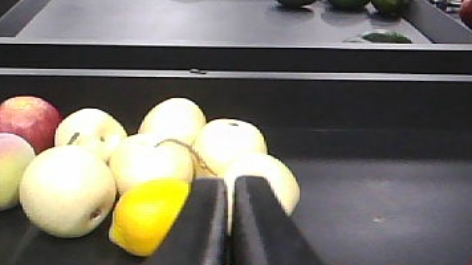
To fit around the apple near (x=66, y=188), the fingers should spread 8 centimeters.
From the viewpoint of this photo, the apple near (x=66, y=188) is 58 centimeters away.
